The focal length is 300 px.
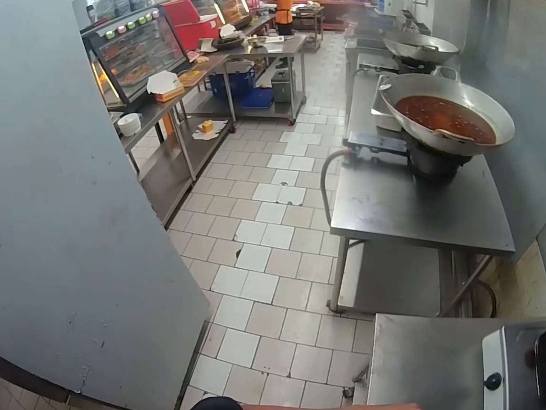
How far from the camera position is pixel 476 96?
959mm

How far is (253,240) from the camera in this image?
186.8 cm

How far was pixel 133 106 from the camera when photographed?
1.529m

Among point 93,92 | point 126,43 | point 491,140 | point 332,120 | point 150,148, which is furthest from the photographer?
point 332,120

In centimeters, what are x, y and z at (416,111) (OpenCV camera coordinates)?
(53.6, -35.4, 97.5)

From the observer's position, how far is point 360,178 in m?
1.062

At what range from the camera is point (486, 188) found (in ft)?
3.152

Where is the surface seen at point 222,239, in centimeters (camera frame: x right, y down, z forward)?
(-33.0, 22.5, 188.6)

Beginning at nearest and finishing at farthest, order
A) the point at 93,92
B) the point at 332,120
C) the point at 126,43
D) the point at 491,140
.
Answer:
the point at 93,92 < the point at 491,140 < the point at 126,43 < the point at 332,120

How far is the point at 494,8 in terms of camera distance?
1011 mm

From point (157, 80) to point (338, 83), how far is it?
6.902 feet

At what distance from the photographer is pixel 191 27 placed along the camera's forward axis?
7.337 feet

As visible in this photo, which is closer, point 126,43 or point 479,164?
point 479,164

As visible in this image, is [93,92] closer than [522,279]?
Yes

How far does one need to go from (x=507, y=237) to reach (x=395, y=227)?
1.462 ft

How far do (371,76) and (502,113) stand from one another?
1007 mm

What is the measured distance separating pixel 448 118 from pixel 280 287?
48.81 inches

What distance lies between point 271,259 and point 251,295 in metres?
0.266

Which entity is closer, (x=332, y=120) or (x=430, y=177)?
(x=430, y=177)

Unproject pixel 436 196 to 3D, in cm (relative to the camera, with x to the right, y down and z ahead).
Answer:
(60.6, -3.3, 98.0)

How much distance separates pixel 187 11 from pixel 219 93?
94.7 centimetres

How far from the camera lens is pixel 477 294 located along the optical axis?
4.353 ft

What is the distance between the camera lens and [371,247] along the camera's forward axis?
151.5 cm
